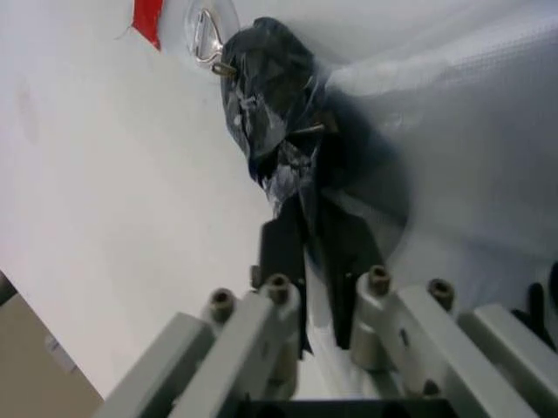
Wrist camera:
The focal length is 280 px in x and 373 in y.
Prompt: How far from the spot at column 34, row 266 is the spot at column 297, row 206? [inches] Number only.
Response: 26.2

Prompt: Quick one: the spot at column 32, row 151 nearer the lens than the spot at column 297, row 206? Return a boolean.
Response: False

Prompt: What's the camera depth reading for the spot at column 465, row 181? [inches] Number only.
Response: 4.2

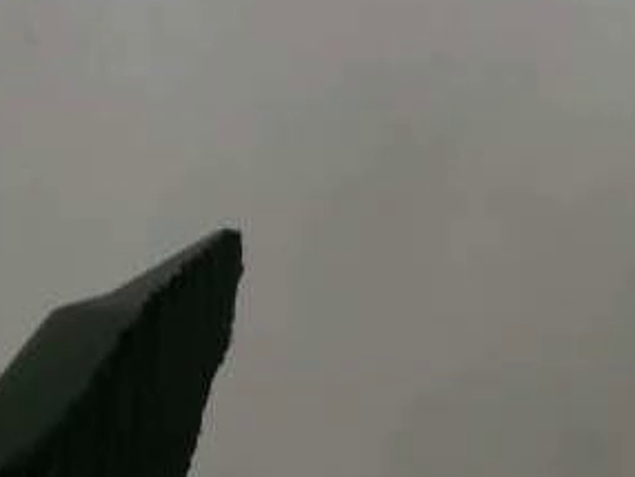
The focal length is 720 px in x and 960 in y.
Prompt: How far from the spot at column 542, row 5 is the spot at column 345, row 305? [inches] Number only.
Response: 5.0

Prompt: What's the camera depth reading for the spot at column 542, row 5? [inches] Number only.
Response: 11.3

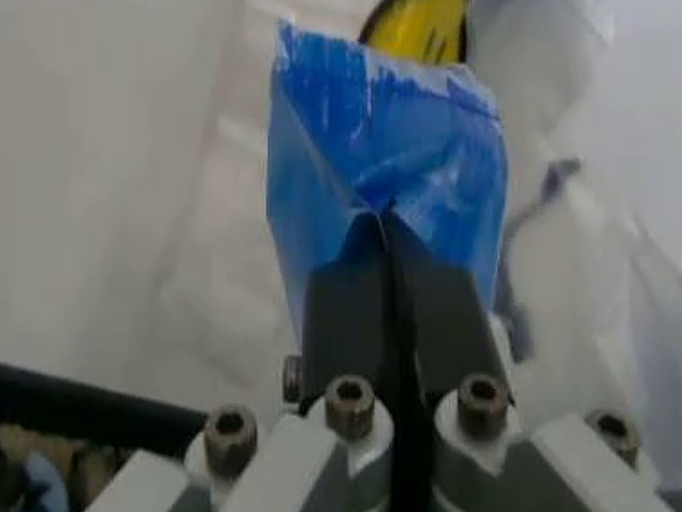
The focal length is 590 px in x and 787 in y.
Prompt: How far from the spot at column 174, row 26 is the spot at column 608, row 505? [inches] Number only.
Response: 14.5

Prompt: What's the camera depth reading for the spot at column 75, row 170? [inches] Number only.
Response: 16.0

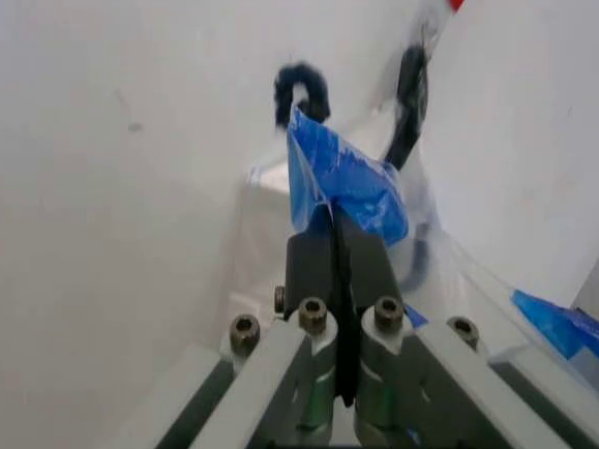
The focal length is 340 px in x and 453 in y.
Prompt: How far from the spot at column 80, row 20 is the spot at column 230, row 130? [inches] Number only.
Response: 5.2

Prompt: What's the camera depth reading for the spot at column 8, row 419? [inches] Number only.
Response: 12.7

